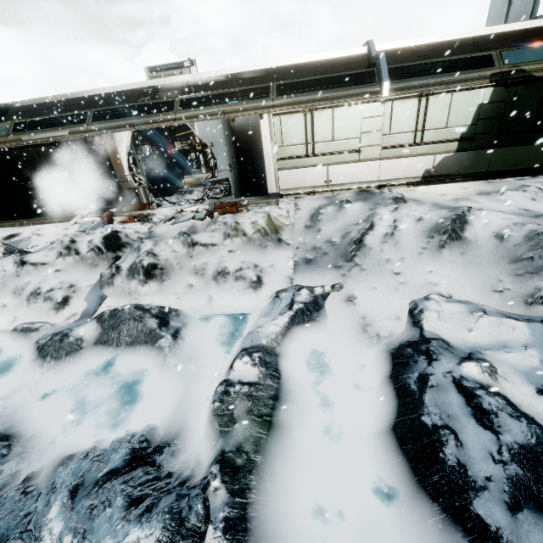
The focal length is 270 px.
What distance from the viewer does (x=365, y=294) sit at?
19.4 feet

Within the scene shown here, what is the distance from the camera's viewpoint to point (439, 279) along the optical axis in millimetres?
5867

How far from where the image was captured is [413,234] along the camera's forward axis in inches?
270

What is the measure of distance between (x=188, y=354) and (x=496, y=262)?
22.0ft

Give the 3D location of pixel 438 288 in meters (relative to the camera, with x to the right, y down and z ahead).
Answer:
(3.49, 0.36, 5.69)

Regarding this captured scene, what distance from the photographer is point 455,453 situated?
9.73 ft

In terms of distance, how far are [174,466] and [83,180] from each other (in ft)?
37.7

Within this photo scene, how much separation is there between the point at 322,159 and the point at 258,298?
6.08 metres

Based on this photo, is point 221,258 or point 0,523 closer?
point 0,523

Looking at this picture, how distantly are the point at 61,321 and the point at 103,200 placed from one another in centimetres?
660

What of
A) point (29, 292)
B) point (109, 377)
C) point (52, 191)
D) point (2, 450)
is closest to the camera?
point (2, 450)

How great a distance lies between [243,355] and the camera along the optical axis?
465 cm

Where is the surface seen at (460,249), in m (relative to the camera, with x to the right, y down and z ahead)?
(4.37, -0.50, 6.29)

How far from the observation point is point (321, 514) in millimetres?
3105

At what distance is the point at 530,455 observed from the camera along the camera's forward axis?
9.53ft

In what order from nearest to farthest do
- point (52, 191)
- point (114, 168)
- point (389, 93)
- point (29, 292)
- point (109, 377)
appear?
point (109, 377)
point (29, 292)
point (389, 93)
point (114, 168)
point (52, 191)

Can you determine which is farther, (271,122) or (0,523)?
(271,122)

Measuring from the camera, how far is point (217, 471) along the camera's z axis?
3240 millimetres

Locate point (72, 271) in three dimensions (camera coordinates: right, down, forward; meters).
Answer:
(-5.60, -0.01, 7.64)

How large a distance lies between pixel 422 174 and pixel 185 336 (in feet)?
31.2

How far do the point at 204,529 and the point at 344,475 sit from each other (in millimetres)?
1735

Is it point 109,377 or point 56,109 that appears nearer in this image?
point 109,377

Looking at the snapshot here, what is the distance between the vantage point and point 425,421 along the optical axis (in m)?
3.31
